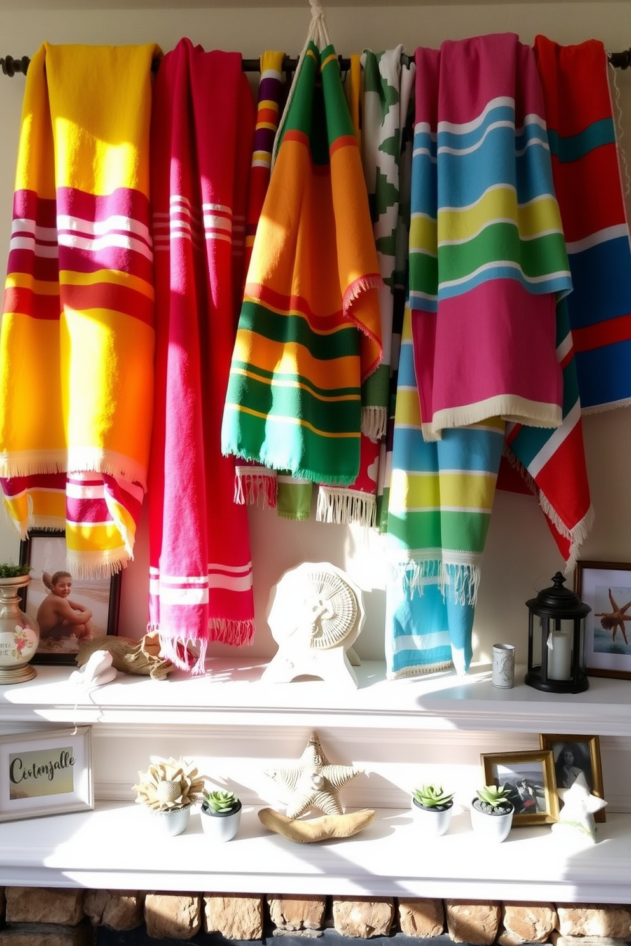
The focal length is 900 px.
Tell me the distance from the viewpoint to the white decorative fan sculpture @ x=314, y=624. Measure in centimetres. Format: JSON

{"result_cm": 156.6}

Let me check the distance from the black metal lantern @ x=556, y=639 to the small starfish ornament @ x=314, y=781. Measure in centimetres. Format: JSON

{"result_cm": 48.2}

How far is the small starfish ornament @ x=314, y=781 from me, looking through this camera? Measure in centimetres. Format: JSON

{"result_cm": 154.7}

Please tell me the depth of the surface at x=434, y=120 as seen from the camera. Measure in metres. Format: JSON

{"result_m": 1.612}

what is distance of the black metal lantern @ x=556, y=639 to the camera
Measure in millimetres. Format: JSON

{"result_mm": 1559}

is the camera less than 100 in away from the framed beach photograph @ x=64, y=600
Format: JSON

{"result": true}

